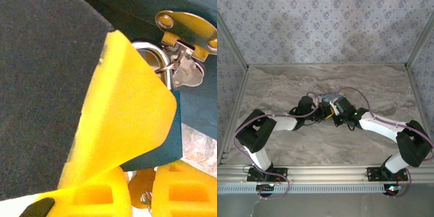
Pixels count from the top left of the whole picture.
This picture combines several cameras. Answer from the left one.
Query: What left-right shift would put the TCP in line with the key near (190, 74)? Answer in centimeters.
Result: 1.7 cm right
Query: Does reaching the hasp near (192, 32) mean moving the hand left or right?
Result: right
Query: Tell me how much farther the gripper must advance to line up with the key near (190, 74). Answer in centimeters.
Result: ~0.9 cm
